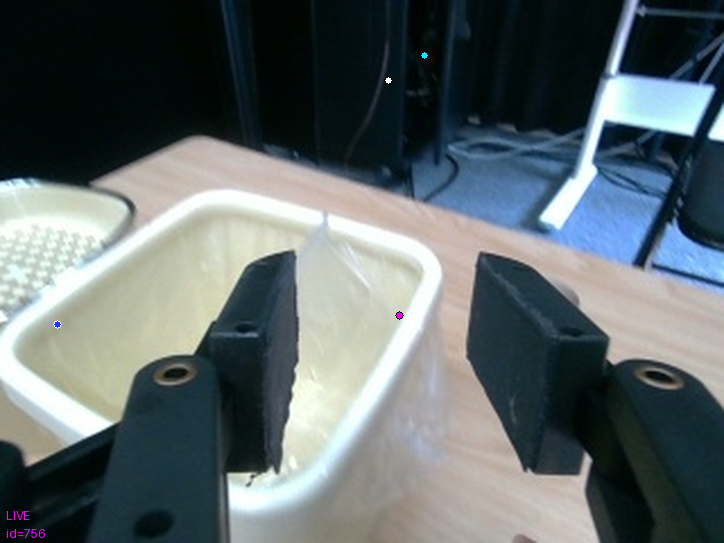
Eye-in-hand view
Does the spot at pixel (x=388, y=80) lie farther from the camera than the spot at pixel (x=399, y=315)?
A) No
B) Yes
B
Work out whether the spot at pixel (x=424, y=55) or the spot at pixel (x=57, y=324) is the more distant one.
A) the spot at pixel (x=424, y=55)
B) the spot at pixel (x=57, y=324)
A
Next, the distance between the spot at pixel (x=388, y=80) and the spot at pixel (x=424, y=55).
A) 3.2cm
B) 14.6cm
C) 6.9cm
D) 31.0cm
D
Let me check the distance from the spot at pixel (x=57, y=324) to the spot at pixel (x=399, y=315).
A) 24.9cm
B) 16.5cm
B
